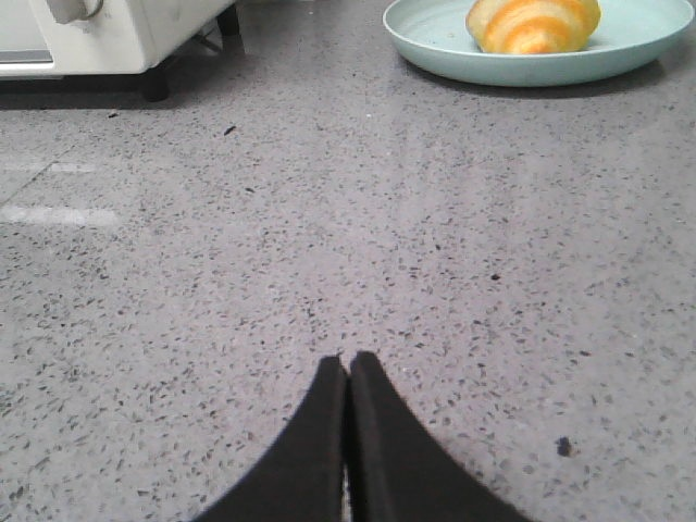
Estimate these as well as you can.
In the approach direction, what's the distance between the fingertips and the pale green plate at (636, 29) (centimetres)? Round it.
~30 cm
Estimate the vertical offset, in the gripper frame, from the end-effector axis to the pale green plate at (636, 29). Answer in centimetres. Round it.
8 cm up
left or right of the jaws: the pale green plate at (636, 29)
Right
